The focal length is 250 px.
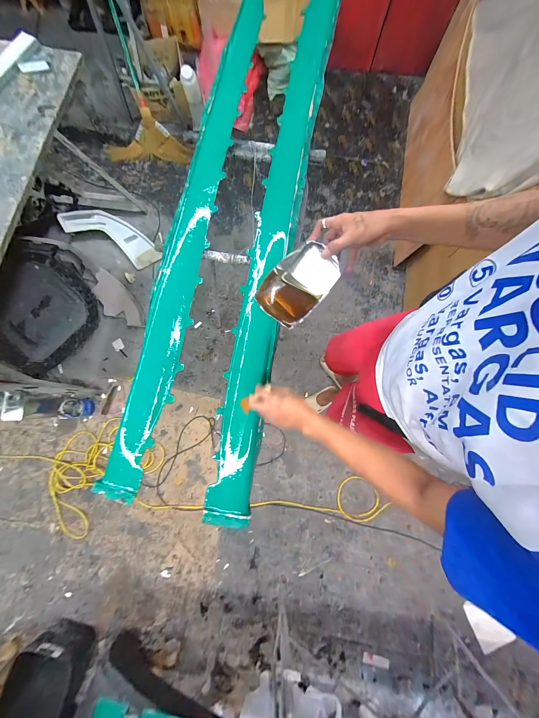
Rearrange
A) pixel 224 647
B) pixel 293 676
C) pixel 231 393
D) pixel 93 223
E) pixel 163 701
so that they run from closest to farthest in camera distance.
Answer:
pixel 231 393, pixel 293 676, pixel 163 701, pixel 224 647, pixel 93 223

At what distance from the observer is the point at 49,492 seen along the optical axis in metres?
1.33

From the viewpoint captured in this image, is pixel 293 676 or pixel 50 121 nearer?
pixel 50 121

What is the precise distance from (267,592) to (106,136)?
3003 millimetres

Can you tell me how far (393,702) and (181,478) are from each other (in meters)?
1.49

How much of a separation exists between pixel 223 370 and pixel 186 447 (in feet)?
1.56

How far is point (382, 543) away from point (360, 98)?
285.0 centimetres

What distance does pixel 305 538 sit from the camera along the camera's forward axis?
52.45 inches

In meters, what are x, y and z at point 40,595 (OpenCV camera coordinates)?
(-1.145, 1.186, 1.238)

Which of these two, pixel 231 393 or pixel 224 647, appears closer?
pixel 231 393

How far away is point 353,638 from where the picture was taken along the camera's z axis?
127.1cm

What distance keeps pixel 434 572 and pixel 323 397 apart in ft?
3.50

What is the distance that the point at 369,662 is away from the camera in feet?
4.10

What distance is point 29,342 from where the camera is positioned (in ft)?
4.68

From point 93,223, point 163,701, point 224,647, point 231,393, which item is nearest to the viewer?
point 231,393

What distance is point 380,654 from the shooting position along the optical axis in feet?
4.20

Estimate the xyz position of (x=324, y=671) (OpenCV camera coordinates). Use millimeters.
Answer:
(265, 1501, 1188)

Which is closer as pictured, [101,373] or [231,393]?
[231,393]

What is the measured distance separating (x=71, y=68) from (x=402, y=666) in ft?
9.36

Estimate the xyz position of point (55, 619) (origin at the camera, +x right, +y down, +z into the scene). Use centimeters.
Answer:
(-105.8, 128.6, 122.1)

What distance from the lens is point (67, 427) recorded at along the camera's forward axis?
1.40m

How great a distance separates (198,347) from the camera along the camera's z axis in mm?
1495

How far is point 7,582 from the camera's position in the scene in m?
1.25
